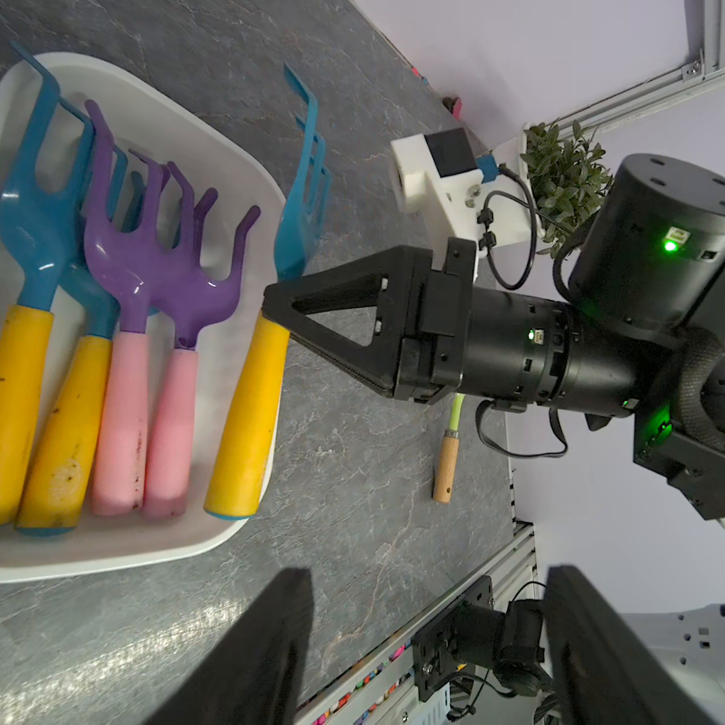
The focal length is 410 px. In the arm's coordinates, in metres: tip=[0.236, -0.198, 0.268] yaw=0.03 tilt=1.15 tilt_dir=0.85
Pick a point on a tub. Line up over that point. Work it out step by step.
Tub: pixel (57, 564)
Going straight down, the gripper lands at: (71, 524)
Offset right in the picture ~ -0.012 m
Offset up in the picture ~ -0.013 m
Picture right, in the arm's axes = (cos(yaw), sin(yaw)) = (cos(0.03), sin(0.03)) = (1.000, 0.030)
Picture up, in the arm's axes = (-sin(yaw), cos(yaw)) = (-0.030, 1.000)
Move = offset right * picture right + offset up * picture up = -0.012 * (1.000, 0.030) + (-0.013) * (-0.030, 1.000) = (-0.012, -0.013) m
Goal = tip + move = (0.236, -0.198) + (-0.012, -0.013) = (0.224, -0.211) m
Distance to move = sqrt((-0.012)**2 + (-0.013)**2) = 0.018 m
Lined up already (within 0.02 m)? 0.018 < 0.02, so yes
